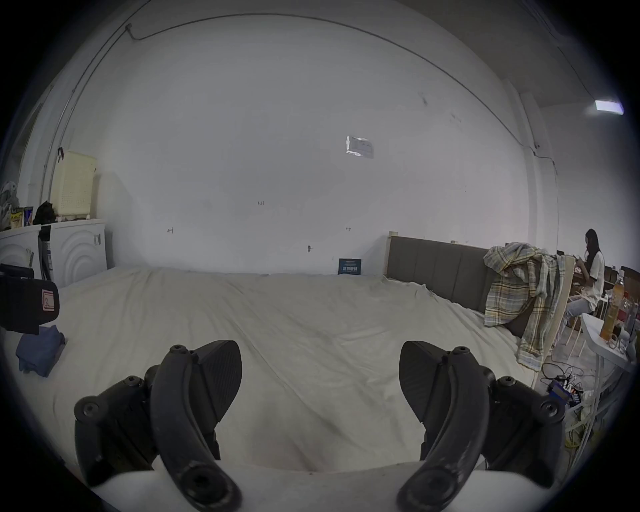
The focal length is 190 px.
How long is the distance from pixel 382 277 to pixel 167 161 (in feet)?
5.56

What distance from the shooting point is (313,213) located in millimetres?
1246

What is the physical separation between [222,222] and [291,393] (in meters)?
1.10

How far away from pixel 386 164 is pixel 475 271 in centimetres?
106.4

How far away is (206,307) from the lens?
0.59 metres

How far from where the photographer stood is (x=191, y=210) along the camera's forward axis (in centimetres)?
103.5

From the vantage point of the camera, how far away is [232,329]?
1.621ft

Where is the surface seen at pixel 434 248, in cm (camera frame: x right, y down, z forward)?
(60.3, -3.9, 88.0)

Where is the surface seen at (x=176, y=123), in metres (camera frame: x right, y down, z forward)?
(-1.028, -0.953, 0.872)

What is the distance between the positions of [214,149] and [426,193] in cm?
171.3

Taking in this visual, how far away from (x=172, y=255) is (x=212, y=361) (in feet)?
4.50

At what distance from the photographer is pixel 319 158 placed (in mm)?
1194

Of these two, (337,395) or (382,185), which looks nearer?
(337,395)

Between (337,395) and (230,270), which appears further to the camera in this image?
(230,270)

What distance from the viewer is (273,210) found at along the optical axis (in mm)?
1178

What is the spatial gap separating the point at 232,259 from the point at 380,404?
1.14 m

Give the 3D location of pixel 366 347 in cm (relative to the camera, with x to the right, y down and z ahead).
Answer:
(13.0, 25.3, 47.8)

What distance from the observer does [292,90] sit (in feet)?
3.43

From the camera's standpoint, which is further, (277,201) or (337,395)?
(277,201)

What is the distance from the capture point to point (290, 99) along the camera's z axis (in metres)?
1.06

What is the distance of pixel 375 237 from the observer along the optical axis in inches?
54.57

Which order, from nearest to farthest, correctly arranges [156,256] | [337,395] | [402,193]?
[337,395], [156,256], [402,193]

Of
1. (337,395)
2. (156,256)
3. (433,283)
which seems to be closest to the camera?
(337,395)
